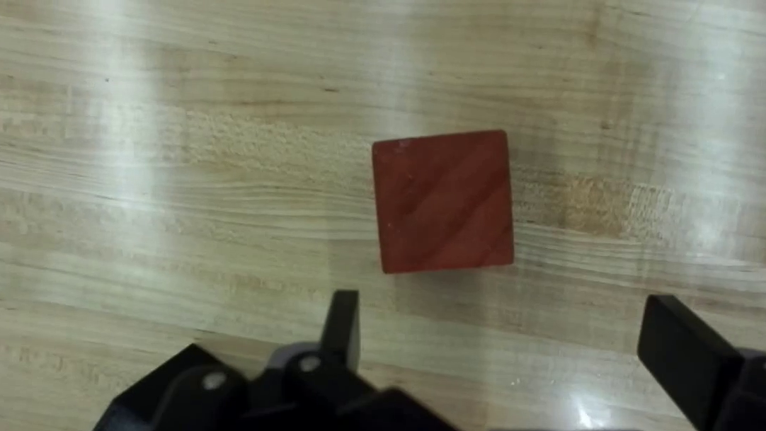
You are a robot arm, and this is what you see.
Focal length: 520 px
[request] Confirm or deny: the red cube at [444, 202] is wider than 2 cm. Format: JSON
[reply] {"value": true}
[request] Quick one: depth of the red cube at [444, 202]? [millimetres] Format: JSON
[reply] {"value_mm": 184}
